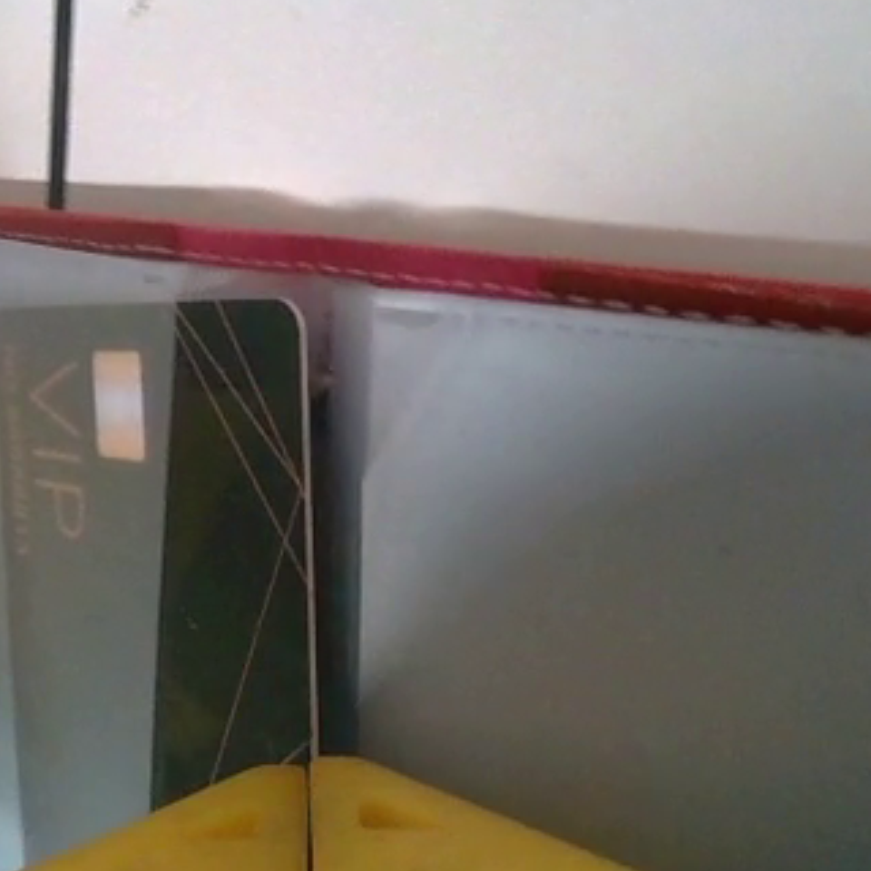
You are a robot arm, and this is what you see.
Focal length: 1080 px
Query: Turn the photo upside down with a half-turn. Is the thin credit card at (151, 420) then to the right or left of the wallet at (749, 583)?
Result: right
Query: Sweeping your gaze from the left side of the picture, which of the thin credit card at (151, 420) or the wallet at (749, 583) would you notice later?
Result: the wallet
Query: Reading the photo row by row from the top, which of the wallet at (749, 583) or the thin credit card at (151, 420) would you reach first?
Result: the thin credit card
